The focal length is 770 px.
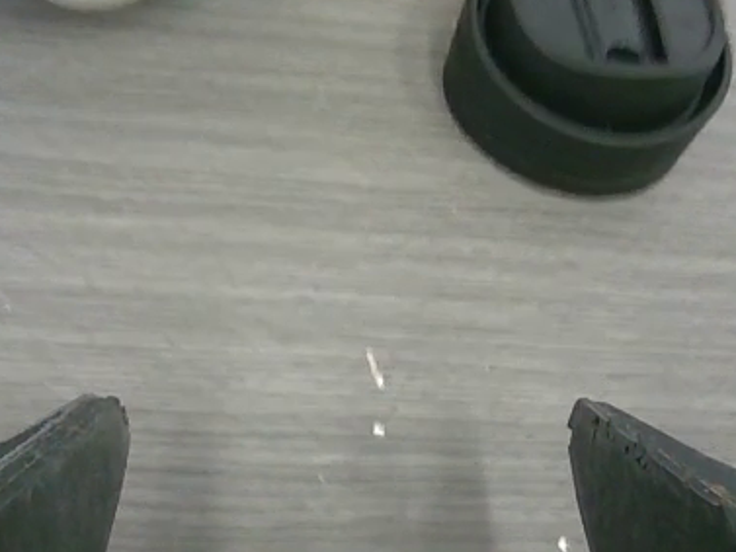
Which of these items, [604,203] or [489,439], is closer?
[489,439]

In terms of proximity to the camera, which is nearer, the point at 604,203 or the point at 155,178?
the point at 155,178

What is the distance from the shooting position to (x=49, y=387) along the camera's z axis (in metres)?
0.193

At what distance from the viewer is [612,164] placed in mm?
240

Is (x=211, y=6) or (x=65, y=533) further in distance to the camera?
(x=211, y=6)

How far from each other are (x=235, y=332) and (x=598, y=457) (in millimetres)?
109

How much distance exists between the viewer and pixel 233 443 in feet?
0.632

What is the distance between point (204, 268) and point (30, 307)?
4.7cm

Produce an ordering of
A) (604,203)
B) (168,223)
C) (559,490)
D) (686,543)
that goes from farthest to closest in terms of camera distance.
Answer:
(604,203), (168,223), (559,490), (686,543)

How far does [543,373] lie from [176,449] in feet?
0.338

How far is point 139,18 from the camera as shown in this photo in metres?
0.267

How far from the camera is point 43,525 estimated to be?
0.356ft

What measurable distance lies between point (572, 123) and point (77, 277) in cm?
15.0

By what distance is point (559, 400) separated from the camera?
0.213 meters

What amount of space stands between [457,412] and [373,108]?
110 mm

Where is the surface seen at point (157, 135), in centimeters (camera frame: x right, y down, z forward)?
(-6.6, -4.3, 24.1)

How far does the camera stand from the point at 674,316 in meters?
0.235

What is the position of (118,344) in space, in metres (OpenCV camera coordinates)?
(-0.066, 0.018, 0.202)

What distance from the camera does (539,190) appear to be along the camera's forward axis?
25.3cm

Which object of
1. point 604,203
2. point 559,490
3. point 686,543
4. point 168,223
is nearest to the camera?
point 686,543

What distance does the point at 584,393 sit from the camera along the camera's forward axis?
8.51 inches

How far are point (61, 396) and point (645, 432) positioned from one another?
14.1 centimetres

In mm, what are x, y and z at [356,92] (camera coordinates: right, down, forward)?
(-4, -62, 264)
